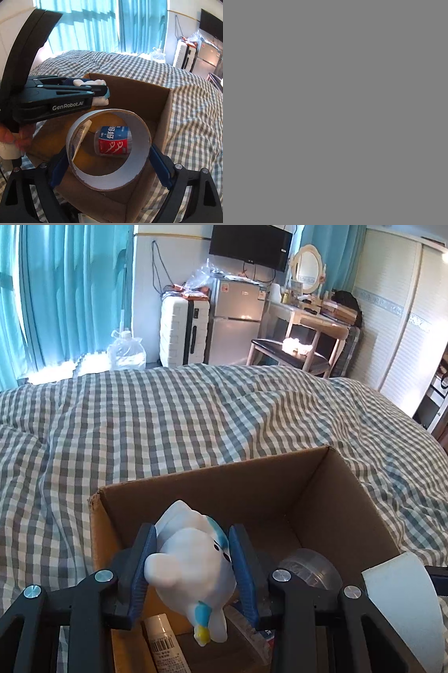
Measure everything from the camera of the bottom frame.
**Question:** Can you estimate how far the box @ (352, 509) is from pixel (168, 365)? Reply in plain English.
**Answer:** About 1766 millimeters.

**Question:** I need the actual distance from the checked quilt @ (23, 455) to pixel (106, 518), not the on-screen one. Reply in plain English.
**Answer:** Estimated: 210 millimeters.

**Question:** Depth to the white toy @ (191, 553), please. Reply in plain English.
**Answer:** Estimated at 93 millimeters.

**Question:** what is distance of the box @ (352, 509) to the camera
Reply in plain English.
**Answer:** Estimated at 171 millimeters.

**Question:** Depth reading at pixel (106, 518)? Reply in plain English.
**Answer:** It's 146 millimeters away.

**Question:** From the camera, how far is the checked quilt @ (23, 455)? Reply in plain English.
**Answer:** Roughly 240 millimeters from the viewpoint.

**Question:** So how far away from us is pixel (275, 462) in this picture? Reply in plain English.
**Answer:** Its depth is about 176 millimeters.

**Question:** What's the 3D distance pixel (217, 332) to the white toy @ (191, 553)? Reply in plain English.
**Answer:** The distance is about 1841 millimeters.

